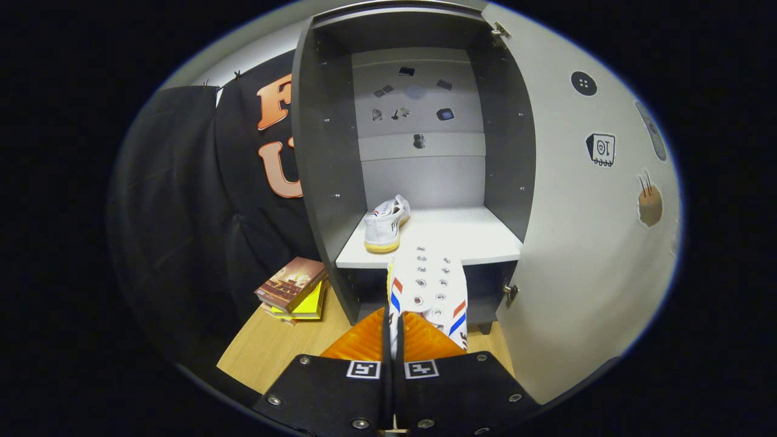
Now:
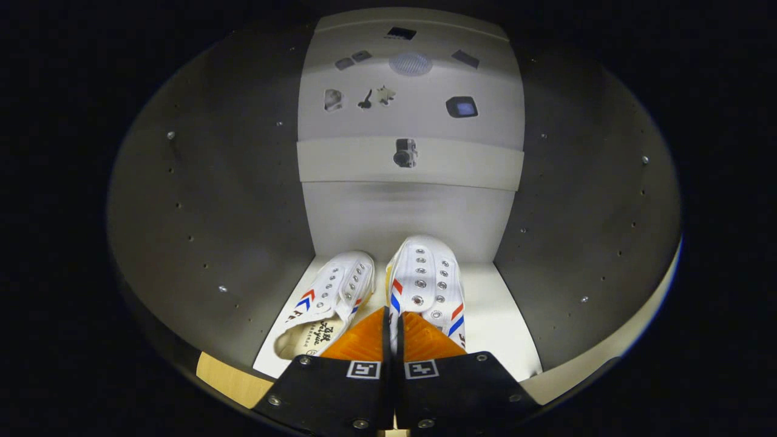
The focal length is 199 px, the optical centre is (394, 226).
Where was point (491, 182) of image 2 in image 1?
[468, 153]
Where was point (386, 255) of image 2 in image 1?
[414, 203]
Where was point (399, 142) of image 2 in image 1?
[415, 136]
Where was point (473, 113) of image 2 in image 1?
[451, 116]
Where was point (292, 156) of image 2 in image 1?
[356, 145]
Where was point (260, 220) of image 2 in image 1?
[347, 173]
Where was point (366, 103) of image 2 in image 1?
[395, 116]
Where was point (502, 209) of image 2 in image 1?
[479, 168]
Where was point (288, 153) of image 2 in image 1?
[355, 143]
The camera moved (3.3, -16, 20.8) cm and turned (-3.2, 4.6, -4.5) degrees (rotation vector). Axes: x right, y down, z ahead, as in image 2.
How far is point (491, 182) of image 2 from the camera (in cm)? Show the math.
Same point in image 1: (468, 153)
Lens distortion: too large to triangulate
Depth ≈ 26.8 cm
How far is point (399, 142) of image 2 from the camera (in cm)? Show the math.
Same point in image 1: (415, 136)
Lens distortion: too large to triangulate
Depth ≈ 25.0 cm
